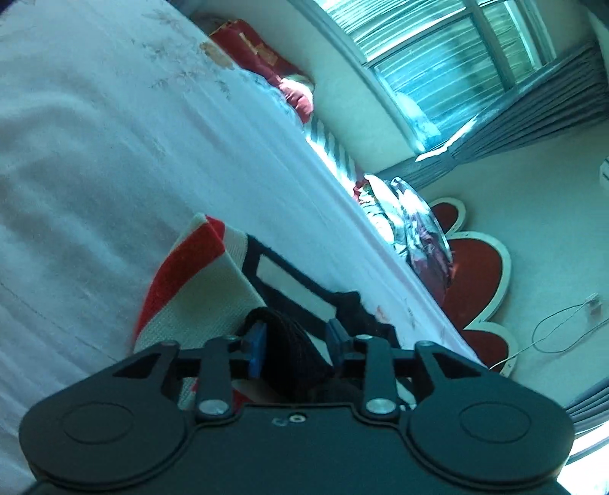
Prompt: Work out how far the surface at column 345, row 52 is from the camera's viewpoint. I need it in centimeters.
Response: 135.4 cm

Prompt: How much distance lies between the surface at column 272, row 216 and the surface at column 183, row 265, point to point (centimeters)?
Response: 12.8 cm

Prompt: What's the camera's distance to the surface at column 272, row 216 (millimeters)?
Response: 261 mm

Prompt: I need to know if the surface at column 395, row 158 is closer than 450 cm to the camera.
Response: Yes

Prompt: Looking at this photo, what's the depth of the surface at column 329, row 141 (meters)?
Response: 1.548 m

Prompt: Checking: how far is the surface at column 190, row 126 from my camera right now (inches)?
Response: 8.3 in

